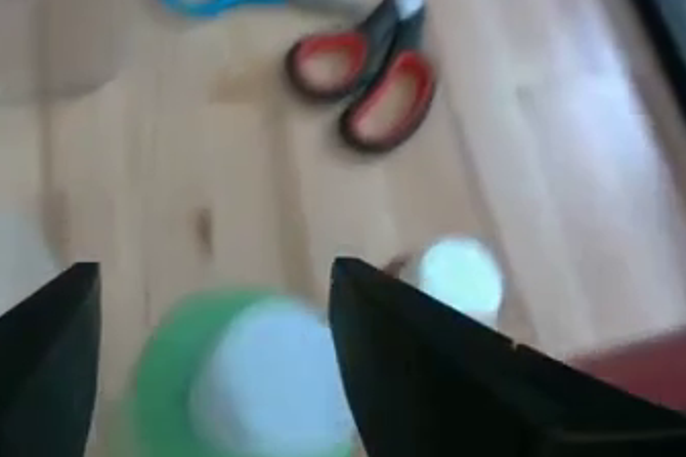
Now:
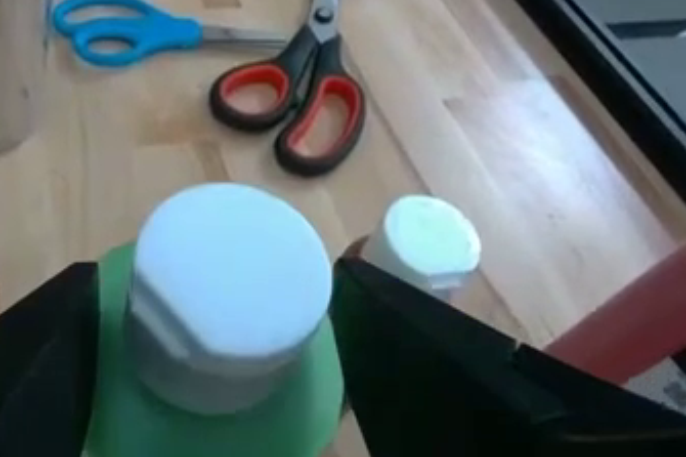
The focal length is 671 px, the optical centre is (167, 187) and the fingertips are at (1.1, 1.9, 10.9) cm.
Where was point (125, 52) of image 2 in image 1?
[210, 2]
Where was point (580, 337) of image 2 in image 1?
[592, 366]
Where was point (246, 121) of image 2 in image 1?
[316, 91]
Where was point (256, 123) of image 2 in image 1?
[325, 94]
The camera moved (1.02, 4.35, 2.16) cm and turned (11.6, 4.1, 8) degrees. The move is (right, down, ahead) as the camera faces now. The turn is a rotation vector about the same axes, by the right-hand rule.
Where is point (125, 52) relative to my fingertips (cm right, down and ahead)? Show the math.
Same point in image 1: (210, 2)
Lens distortion: small
Corrected for the turn = (210, 2) rotated by (-11.6, -4.1, -8) degrees = (145, 141)
Disparity in y = 141 − 52 = 89 px
Pixels from centre = 141 − 187 = -46 px
Depth = (focal length × move down − pixels from centre × move ahead) / disparity = (671 × 4.35 − (-46) × 2.16) / 89 = (2918.85 − (-99.36)) / 89 = 3018.21 / 89 = 33.9 cm
Right of the camera = (x − centre x) × depth / focal length = (125 − 167) × 33.9 / 671 = -2.1 cm
Down from the camera = (y − centre y) × depth / focal length = (52 − 187) × 33.9 / 671 = -6.8 cm
From the fingertips = (right, down, depth) − fingertips = (-2.1, -6.8, 33.9) − (1.1, 1.9, 10.9) = (-3.2, -8.7, 23.0) cm
If I closed now, would that point be between the fingertips? no
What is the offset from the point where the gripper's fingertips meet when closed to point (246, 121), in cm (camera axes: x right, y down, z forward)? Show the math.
Same point in image 1: (316, 91)
Lens distortion: small
Corrected for the turn = (316, 91) rotated by (-11.6, -4.1, -8) degrees = (260, 212)
Disparity in y = 212 − 121 = 91 px
Pixels from centre = 212 − 187 = 25 px
Depth = (focal length × move down − pixels from centre × move ahead) / disparity = (671 × 4.35 − 25 × 2.16) / 91 = (2918.85 − 54) / 91 = 2864.85 / 91 = 31.5 cm
Right of the camera = (x − centre x) × depth / focal length = (246 − 167) × 31.5 / 671 = 3.7 cm
Down from the camera = (y − centre y) × depth / focal length = (121 − 187) × 31.5 / 671 = -3.1 cm
From the fingertips = (right, down, depth) − fingertips = (3.7, -3.1, 31.5) − (1.1, 1.9, 10.9) = (2.6, -5.0, 20.6) cm
If I closed now, would that point be between the fingertips? no
